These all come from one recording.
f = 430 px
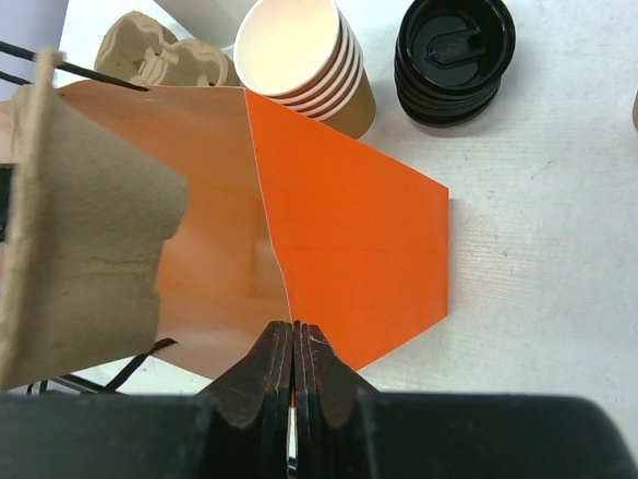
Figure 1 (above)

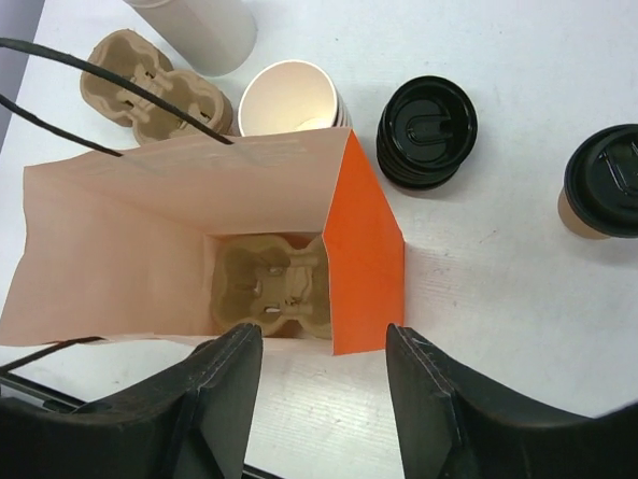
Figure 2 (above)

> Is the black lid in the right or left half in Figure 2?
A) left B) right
B
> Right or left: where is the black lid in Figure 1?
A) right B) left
A
